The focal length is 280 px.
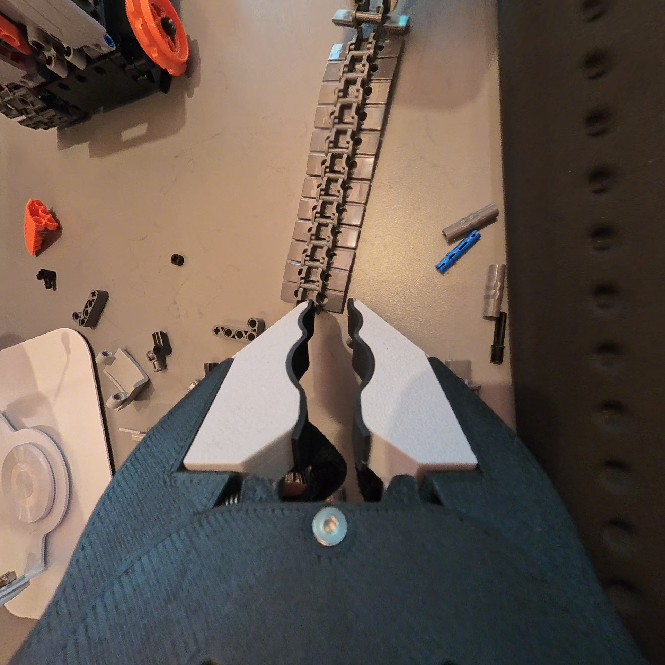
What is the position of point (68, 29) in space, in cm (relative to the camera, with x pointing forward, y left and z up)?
(14.1, 13.4, 15.4)

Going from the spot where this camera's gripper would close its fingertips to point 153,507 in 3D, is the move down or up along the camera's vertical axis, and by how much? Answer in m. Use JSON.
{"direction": "down", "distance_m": 0.050}

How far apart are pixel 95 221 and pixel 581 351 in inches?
12.21

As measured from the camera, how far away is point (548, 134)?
0.365ft

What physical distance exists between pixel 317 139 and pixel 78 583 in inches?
7.51

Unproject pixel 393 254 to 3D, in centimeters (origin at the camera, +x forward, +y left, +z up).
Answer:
(14.8, -3.2, 4.2)

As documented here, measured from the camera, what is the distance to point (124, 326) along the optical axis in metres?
0.205

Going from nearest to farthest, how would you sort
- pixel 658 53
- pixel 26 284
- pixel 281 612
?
1. pixel 281 612
2. pixel 658 53
3. pixel 26 284

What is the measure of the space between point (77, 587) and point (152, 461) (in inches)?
0.86

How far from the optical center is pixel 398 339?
10.3cm

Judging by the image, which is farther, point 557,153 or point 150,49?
point 150,49

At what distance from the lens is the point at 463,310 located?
0.138 metres

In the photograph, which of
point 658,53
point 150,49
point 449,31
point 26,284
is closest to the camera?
point 658,53

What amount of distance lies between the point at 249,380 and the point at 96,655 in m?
0.056

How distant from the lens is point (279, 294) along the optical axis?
6.61 inches

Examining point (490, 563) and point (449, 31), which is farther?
point (449, 31)

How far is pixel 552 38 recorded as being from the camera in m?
0.109

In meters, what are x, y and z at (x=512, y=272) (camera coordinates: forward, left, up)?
(0.125, -0.081, 0.027)

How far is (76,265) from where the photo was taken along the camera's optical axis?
0.722 ft

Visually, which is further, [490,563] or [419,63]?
[419,63]

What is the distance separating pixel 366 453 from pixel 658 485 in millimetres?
113

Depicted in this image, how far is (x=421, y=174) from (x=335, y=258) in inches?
2.38

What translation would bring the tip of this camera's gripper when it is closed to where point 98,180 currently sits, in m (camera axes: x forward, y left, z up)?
(0.060, 0.177, 0.100)

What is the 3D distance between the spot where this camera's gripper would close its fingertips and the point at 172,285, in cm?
11.8

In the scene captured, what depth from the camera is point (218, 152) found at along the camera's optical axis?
0.179 m

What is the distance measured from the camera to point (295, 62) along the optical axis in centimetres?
16.2

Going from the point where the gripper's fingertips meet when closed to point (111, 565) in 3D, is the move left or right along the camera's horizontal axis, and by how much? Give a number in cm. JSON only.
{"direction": "left", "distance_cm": 3.8}
